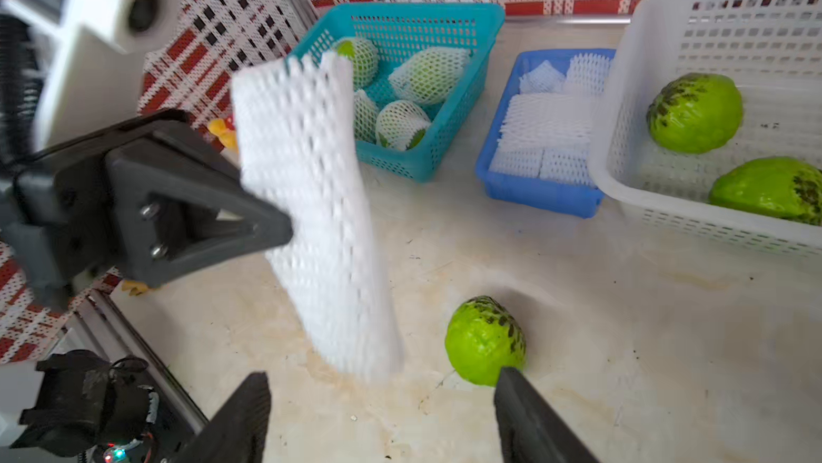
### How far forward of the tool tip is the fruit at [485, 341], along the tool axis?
16.3 cm

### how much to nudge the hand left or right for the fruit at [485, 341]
right by 9.5 cm

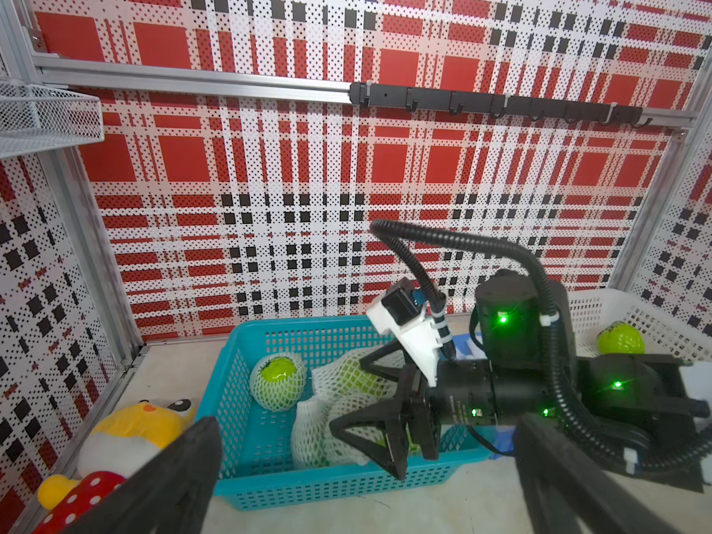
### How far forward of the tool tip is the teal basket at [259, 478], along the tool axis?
11.7 cm

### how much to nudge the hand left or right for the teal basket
left by 10.9 cm

